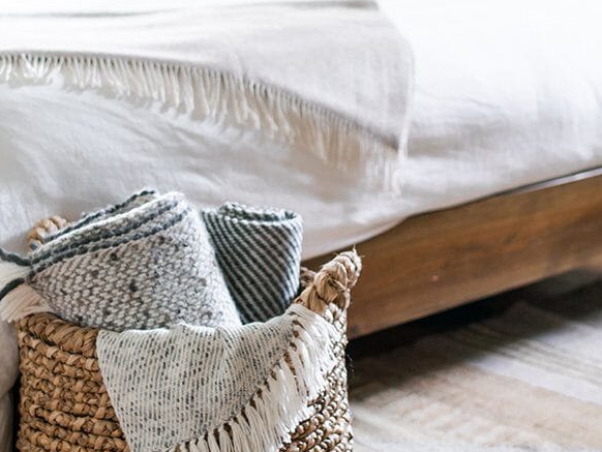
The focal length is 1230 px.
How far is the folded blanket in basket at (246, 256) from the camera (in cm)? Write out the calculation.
Edges: (245, 205), (245, 324)
True size ≈ 14.3 cm
Size in the image = 324 - 205 = 119 px
Distance = focal length · true size / size in the image = 1230 · 14.3 / 119 = 147.8 cm
